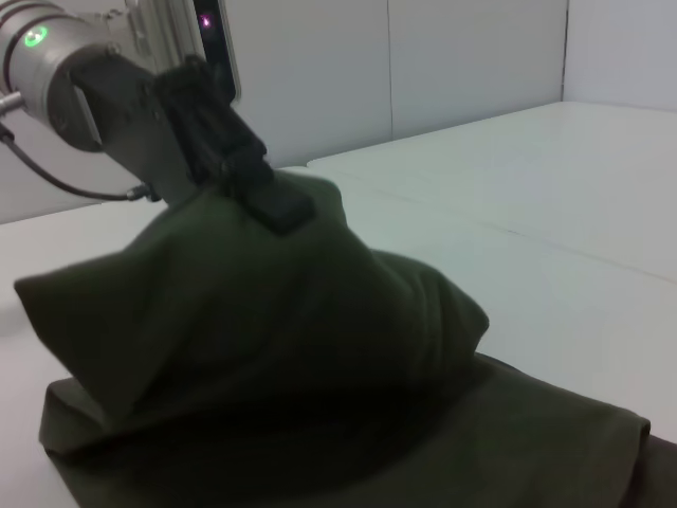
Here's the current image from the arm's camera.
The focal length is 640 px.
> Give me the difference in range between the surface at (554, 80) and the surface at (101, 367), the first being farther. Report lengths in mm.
Around 947 millimetres.
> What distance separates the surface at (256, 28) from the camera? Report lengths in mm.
Around 897 millimetres.
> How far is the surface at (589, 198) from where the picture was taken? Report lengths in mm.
Around 700 millimetres.
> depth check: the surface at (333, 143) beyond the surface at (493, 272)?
Yes.
